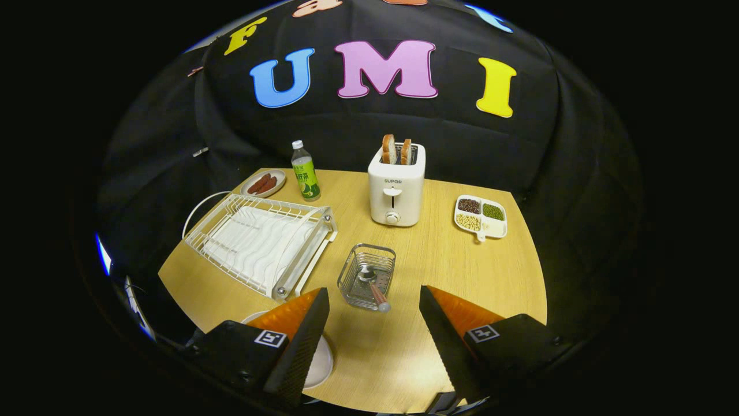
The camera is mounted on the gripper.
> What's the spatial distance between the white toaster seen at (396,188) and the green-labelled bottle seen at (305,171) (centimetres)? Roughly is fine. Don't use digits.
twenty-seven centimetres
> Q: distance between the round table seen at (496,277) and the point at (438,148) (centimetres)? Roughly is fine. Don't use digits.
fifty-three centimetres
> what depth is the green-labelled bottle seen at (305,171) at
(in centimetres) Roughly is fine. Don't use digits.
forty-eight centimetres
